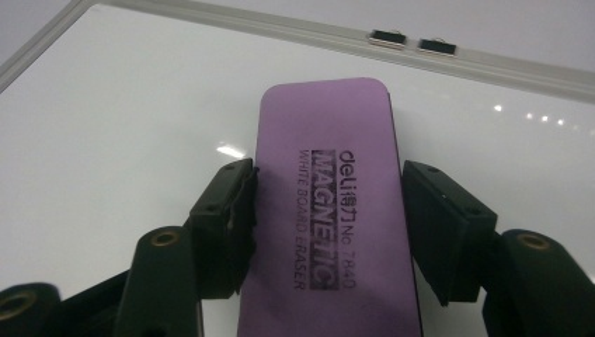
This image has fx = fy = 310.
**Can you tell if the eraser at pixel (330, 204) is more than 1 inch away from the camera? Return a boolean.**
True

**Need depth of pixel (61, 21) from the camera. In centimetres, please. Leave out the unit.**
21.1

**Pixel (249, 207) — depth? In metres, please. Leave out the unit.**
0.084

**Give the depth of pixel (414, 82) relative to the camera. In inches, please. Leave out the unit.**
5.9

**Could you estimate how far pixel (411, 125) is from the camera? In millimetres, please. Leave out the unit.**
140

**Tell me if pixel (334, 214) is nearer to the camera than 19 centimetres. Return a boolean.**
True

